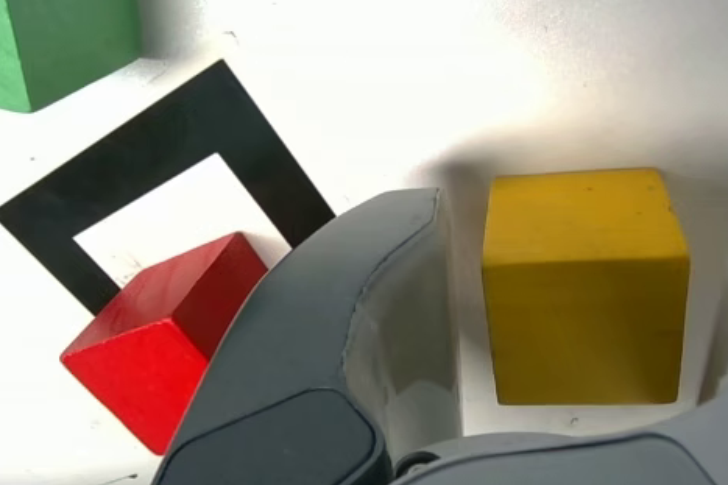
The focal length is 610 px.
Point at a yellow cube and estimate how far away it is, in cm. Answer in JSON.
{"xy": [586, 250], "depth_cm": 11.6}
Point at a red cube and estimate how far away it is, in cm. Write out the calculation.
Location: (145, 350)
Endpoints: (108, 408), (253, 251)
Span in pixels = √((253 - 108)² + (408 - 251)²) = 214 px
Actual span ≈ 5.6 cm
Depth = focal length × actual span / span in pixels = 610 × 5.6 / 214 = 16.0 cm
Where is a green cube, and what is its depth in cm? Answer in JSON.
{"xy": [42, 0], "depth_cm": 11.4}
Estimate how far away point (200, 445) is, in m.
0.07
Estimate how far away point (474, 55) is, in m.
0.14
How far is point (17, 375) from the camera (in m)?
0.22
